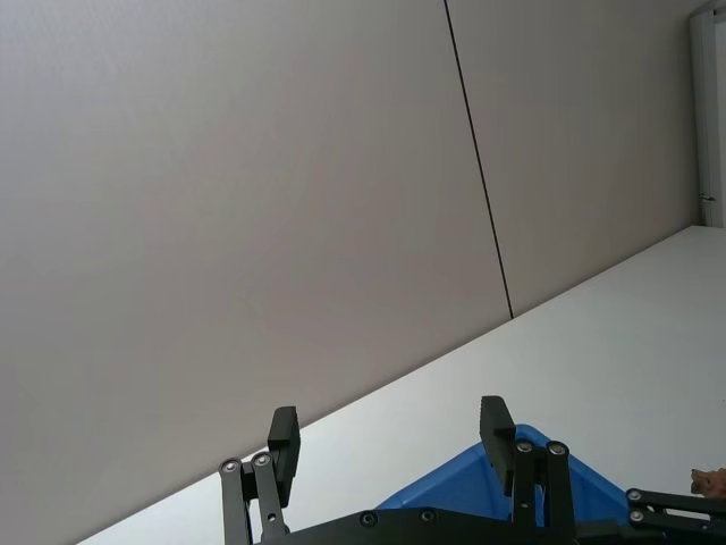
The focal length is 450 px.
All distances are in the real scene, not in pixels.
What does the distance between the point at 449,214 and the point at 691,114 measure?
480mm

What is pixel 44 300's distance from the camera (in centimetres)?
43.7

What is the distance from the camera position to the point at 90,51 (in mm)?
421

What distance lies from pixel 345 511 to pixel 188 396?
21.8 cm

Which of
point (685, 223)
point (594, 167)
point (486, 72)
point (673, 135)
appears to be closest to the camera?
point (486, 72)

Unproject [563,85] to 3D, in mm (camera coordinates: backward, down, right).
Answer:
(-631, -256, 282)

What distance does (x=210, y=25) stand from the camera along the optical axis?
1.499 ft

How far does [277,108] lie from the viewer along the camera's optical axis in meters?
0.495

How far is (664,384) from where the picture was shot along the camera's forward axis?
466 mm

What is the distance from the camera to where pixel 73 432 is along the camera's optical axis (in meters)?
0.463

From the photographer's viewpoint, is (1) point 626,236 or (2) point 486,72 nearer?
(2) point 486,72

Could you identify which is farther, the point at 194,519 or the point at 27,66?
the point at 194,519

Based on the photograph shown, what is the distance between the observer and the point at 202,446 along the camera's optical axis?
52.0 centimetres

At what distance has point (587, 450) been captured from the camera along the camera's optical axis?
41.5cm

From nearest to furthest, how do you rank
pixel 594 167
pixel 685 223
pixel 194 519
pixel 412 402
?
pixel 194 519, pixel 412 402, pixel 594 167, pixel 685 223

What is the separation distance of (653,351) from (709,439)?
14.1 cm

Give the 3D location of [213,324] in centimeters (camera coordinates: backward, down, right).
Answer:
(-50.4, 6.6, -17.1)

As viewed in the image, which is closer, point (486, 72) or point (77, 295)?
point (77, 295)

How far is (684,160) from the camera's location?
74.6cm

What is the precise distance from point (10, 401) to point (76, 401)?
5.5 cm

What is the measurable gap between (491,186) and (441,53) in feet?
0.607

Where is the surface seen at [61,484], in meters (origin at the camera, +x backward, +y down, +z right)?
(-0.466, 0.230, -0.319)

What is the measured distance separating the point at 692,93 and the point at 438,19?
0.475m
